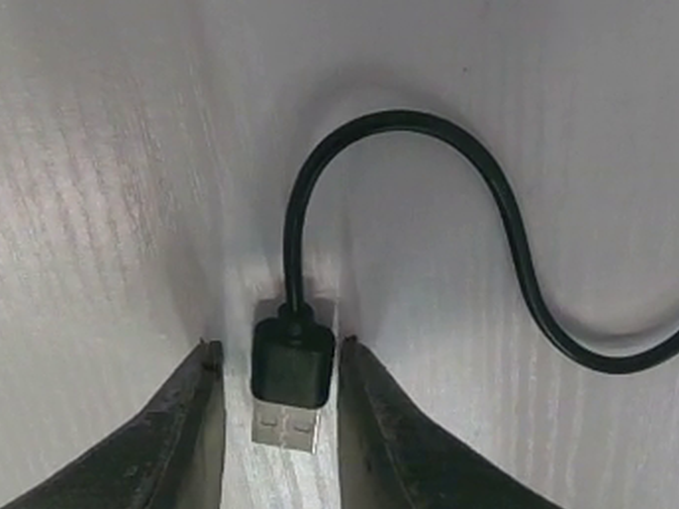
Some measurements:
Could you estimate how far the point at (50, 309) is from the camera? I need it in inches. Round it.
6
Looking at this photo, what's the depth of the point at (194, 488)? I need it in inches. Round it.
4
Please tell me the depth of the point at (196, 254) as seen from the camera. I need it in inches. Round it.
5
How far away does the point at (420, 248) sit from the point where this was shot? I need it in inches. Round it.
5
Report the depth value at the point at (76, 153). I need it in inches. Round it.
5
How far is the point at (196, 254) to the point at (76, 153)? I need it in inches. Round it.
1
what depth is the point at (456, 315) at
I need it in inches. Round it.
6
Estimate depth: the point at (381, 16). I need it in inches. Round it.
4
